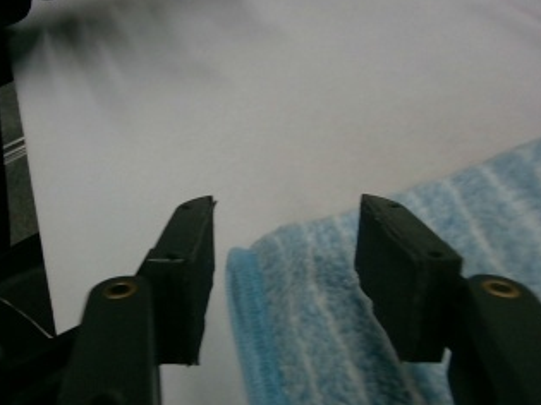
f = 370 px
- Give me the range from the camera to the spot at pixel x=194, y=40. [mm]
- Maybe 238 millimetres.
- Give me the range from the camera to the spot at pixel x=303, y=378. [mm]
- Maybe 105 millimetres.
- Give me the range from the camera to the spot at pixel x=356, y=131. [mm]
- Maybe 177 millimetres.
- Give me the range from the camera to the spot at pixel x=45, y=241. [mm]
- Maybe 168 millimetres.
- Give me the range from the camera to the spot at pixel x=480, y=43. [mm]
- Maybe 198 millimetres.
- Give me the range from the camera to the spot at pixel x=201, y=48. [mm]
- Maybe 232 millimetres.
